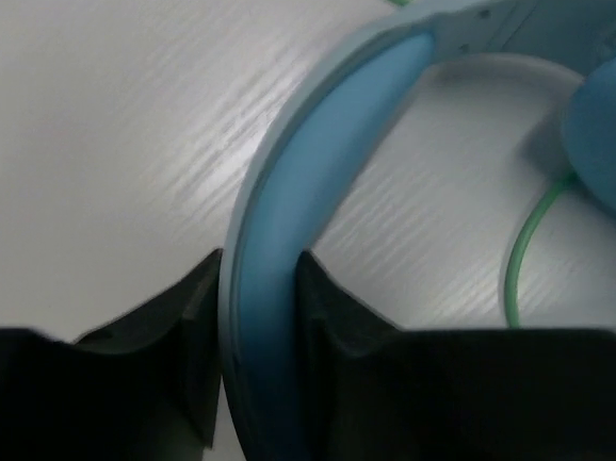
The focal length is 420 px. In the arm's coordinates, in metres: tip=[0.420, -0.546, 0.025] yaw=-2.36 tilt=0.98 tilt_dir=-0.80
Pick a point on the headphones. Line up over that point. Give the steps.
Headphones: pixel (548, 13)
Going straight down, the gripper lands at: (261, 256)
Offset right in the picture: about 0.078 m
Offset up in the picture: about 0.065 m
Picture right, in the arm's axes = (cos(yaw), sin(yaw)) = (cos(-2.36), sin(-2.36)) = (-0.710, -0.704)
Picture up, in the arm's axes = (-sin(yaw), cos(yaw)) = (0.704, -0.710)
Move = offset right * picture right + offset up * picture up = 0.078 * (-0.710, -0.704) + 0.065 * (0.704, -0.710) = (-0.010, -0.101) m
Goal = tip + move = (0.420, -0.546) + (-0.010, -0.101) = (0.410, -0.647) m
Distance to move = sqrt((-0.010)^2 + (-0.101)^2) = 0.101 m
Lined up to begin with (within 0.02 m)? 0.101 >= 0.02, so no
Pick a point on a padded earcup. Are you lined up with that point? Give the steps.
Padded earcup: pixel (588, 128)
Going straight down, the gripper lands at: (261, 256)
Offset right in the picture: about 0.092 m
Offset up in the picture: about 0.035 m
Picture right, in the arm's axes = (cos(yaw), sin(yaw)) = (cos(-2.36), sin(-2.36)) = (-0.710, -0.704)
Picture up, in the arm's axes = (-sin(yaw), cos(yaw)) = (0.704, -0.710)
Move = offset right * picture right + offset up * picture up = 0.092 * (-0.710, -0.704) + 0.035 * (0.704, -0.710) = (-0.041, -0.090) m
Goal = tip + move = (0.420, -0.546) + (-0.041, -0.090) = (0.379, -0.636) m
Distance to move = sqrt((-0.041)^2 + (-0.090)^2) = 0.099 m
Lined up (within 0.02 m)? 0.099 >= 0.02, so no
